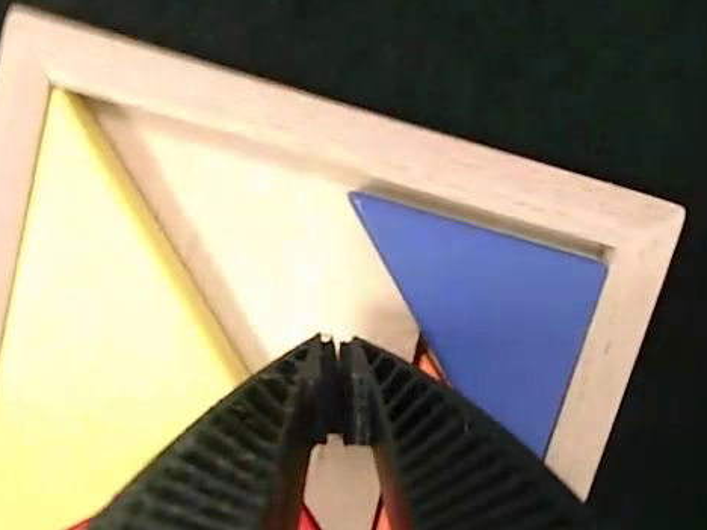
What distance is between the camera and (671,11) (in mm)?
117

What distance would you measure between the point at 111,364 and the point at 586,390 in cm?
8.9

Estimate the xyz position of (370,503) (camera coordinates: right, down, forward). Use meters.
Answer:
(0.003, 0.047, 0.135)

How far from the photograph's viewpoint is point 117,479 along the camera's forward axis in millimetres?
135

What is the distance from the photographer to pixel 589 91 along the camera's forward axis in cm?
12.0

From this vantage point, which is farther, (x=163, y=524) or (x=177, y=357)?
(x=177, y=357)

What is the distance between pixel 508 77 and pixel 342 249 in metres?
0.043

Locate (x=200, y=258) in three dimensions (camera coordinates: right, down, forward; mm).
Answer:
(-29, -1, 131)

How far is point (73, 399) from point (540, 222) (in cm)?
9.2

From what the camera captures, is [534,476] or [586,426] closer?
[534,476]

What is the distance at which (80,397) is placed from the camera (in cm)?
13.2

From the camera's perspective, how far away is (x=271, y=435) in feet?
0.342

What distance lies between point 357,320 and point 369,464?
1.12 inches

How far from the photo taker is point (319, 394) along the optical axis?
117 mm

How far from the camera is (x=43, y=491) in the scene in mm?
136

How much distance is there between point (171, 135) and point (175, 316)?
33 mm

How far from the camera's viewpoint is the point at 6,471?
0.136m

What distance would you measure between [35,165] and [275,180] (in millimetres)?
42

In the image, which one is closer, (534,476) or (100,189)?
(534,476)

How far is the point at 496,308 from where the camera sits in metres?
0.125

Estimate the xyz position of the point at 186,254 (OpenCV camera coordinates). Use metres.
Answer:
(-0.031, -0.002, 0.131)
